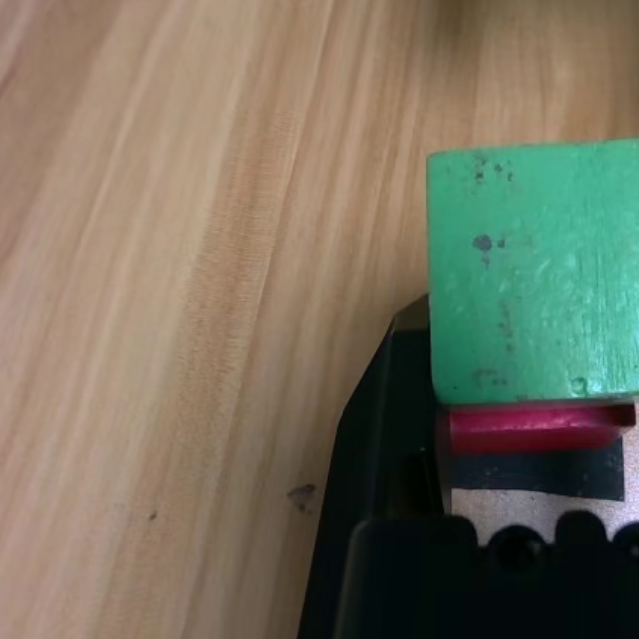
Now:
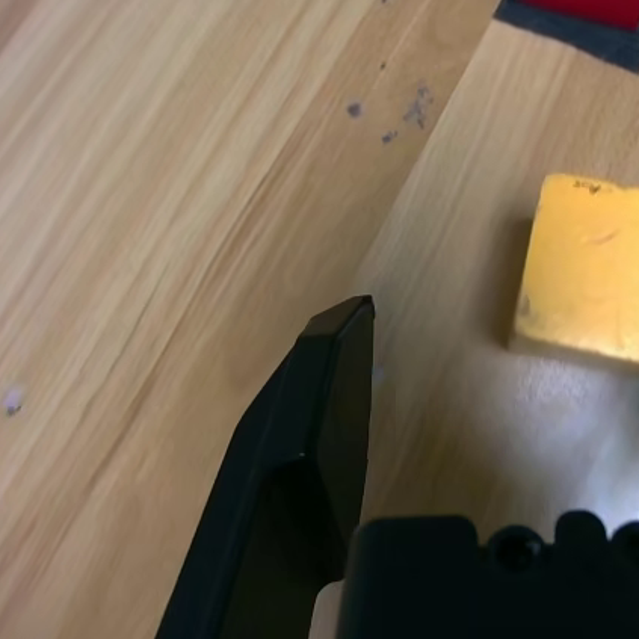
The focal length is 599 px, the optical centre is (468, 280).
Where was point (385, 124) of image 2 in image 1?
out of view
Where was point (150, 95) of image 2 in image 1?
out of view
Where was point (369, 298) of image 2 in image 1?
moved
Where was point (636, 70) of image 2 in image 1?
[620, 495]
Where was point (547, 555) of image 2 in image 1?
on the gripper
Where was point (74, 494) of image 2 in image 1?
out of view
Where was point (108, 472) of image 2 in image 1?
out of view
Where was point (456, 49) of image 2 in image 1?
hidden
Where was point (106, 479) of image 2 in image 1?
out of view
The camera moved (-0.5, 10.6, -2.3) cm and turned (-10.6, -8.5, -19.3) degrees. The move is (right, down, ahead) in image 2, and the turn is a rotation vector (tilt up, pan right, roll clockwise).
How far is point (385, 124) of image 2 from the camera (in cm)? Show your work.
In image 1: out of view, so can't triangulate
Depth ≈ 18.0 cm
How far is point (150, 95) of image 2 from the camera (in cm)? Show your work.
In image 1: out of view, so can't triangulate
Depth ≈ 18.4 cm
